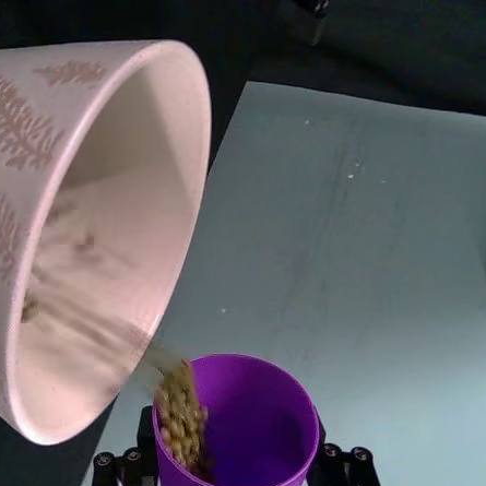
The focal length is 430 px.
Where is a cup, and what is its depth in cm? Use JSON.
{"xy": [15, 172], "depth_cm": 8.9}
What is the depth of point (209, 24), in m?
0.371
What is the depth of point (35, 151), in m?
0.089
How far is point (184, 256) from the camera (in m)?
0.212
